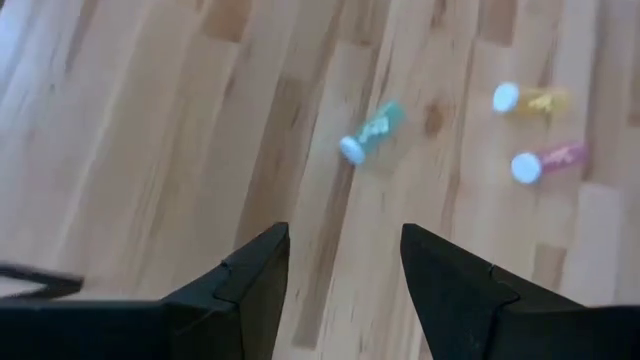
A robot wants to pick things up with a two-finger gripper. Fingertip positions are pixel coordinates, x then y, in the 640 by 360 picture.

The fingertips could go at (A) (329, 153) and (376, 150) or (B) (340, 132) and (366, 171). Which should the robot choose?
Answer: B

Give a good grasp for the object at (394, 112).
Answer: [[337, 163], [398, 93]]

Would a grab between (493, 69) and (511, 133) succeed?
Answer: Yes

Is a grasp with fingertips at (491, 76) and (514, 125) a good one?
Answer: Yes

